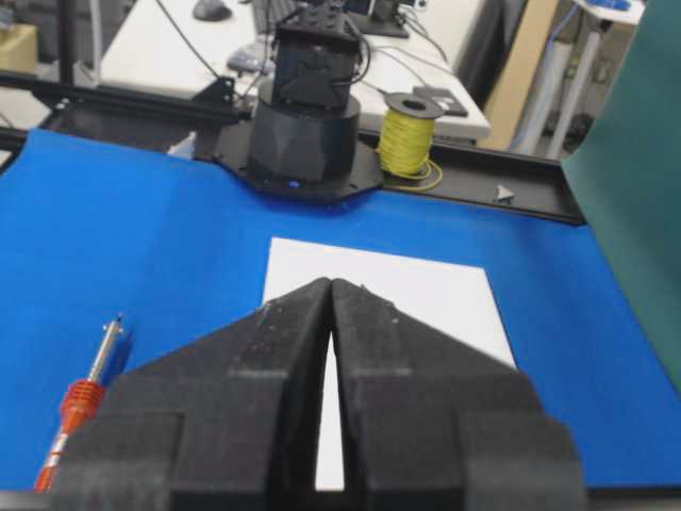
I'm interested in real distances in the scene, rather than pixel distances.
Euclidean pixel 19,45–pixel 501,109: 160.1 centimetres
pixel 68,193 depth value: 60.8 centimetres
deeper object, pixel 501,109 vs pixel 646,116: Pixel 501,109
closer to viewer pixel 117,68 vs pixel 500,165: Pixel 500,165
